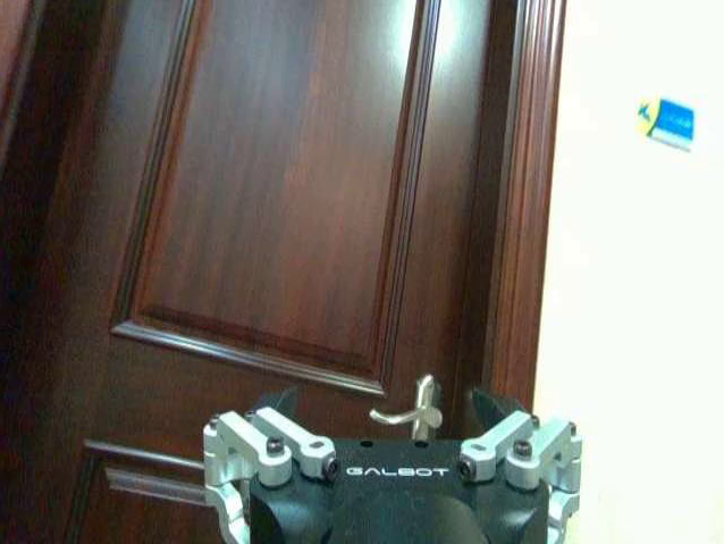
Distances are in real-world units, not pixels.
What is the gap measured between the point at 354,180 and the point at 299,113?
0.128 m

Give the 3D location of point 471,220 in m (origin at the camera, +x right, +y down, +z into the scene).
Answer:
(0.197, -0.068, 0.658)

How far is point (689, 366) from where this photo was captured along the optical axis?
1.956 ft

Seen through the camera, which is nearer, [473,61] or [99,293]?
[99,293]

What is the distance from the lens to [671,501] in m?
0.567

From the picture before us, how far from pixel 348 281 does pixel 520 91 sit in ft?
1.191

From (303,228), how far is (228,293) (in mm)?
142

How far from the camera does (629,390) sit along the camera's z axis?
57.3 cm

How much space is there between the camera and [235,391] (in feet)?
1.894

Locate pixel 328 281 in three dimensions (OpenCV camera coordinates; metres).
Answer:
(-0.053, 0.012, 0.616)

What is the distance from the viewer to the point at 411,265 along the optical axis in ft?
2.084

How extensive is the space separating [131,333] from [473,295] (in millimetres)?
539

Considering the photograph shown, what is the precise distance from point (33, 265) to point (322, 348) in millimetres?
427

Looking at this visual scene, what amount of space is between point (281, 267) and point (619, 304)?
54.5 cm

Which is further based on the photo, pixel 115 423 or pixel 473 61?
pixel 473 61

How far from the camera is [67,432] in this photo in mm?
537

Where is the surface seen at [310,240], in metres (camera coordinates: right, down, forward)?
(-0.083, -0.039, 0.620)

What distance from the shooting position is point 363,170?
2.111 feet

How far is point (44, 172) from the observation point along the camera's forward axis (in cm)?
53.5

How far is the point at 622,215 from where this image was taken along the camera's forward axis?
60.4 centimetres
